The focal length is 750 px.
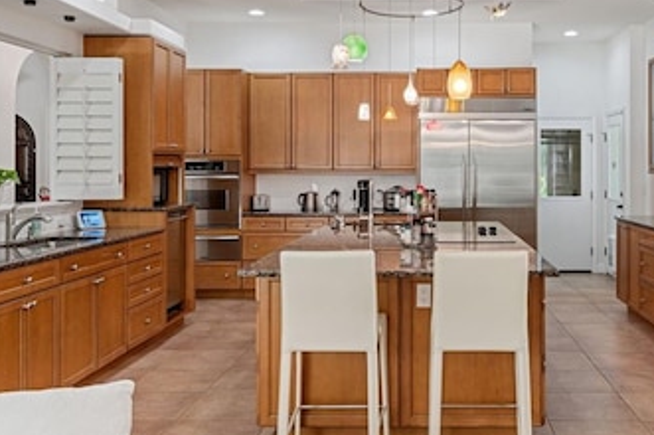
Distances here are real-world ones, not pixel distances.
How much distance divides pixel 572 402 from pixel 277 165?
4.82 m

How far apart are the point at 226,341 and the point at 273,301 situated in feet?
8.26

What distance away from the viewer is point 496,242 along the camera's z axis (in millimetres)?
4665

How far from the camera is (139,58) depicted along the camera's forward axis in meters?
6.48

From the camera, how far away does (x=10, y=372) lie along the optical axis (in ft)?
13.7

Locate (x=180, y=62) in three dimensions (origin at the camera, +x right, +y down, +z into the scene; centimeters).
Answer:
(-136, -147, 720)

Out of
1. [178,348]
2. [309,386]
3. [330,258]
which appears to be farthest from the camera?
[178,348]

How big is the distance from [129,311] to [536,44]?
6.03 m

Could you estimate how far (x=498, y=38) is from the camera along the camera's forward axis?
7963 mm

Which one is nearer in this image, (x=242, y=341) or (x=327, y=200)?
(x=242, y=341)

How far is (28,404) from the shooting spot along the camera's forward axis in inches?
81.0

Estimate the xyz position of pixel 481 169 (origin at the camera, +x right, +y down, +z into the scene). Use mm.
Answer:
(1628, -510, 7723)

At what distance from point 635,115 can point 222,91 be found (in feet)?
14.9

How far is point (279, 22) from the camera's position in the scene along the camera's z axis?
8.32m

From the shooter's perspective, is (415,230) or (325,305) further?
(415,230)

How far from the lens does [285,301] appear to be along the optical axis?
3.33m

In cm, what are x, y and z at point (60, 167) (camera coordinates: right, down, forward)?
(-209, -42, 628)

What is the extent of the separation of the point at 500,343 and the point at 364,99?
5418 mm

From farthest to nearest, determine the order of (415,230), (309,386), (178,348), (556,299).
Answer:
(556,299) → (178,348) → (415,230) → (309,386)

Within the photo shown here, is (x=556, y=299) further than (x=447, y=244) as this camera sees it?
Yes

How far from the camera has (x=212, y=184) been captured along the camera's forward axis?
8.35 m

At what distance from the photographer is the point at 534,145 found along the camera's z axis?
7.64 meters

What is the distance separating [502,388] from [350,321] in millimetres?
995
